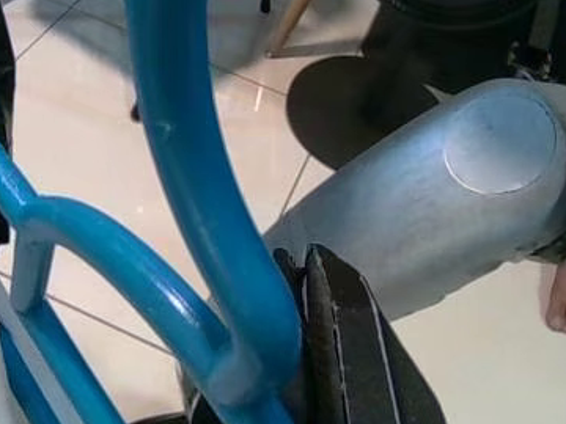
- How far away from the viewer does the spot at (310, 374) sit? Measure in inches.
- About 3.1 in
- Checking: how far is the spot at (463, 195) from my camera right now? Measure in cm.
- About 28.0 cm
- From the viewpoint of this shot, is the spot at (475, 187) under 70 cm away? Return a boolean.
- True
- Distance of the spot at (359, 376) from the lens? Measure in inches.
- About 3.0 in
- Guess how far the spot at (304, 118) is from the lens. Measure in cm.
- About 105.0 cm
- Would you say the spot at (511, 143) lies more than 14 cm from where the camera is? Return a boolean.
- True
